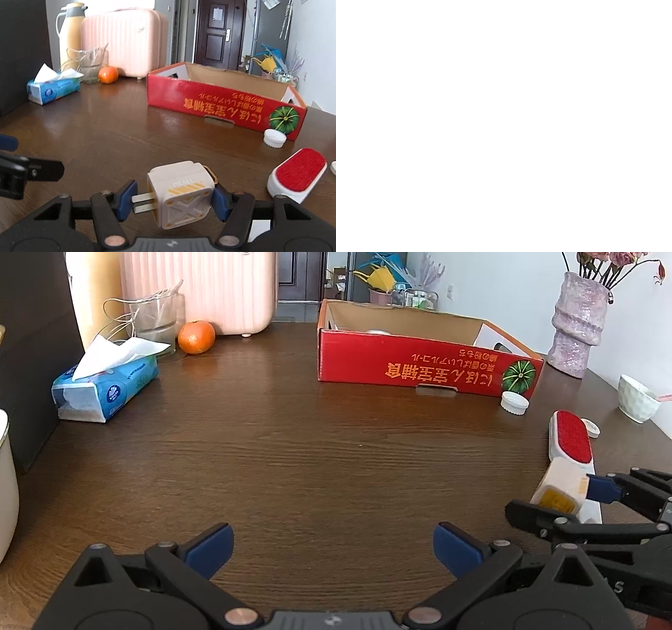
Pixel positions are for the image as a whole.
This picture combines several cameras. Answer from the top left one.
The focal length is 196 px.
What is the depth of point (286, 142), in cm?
32.0
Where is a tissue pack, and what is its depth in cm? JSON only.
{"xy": [53, 90], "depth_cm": 41.9}
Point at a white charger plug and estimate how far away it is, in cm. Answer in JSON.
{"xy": [181, 196], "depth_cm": 11.2}
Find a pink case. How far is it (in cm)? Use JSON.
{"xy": [122, 40], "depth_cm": 55.2}
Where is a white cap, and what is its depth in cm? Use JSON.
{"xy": [274, 138], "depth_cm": 29.8}
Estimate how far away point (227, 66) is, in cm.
438.1
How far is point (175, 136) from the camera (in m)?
0.314
